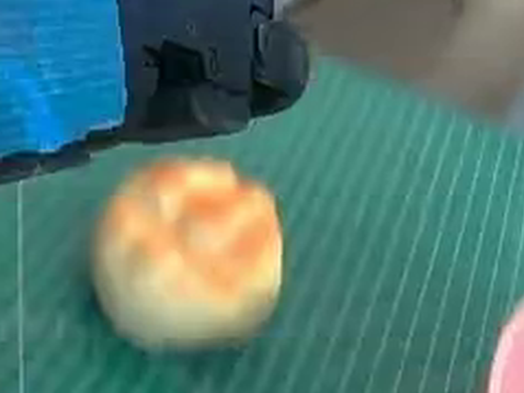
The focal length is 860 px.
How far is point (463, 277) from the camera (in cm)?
39.2
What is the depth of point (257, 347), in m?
0.34
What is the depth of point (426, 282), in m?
0.39
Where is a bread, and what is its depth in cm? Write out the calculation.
Location: (189, 240)
Opposite edges: (93, 253), (281, 253)
Size in pixels = 281 - 93 = 188 px
Physical size: about 7.1 cm
Distance from the camera = focal length * physical size / size in pixels = 860 * 7.1 / 188 = 32.5 cm
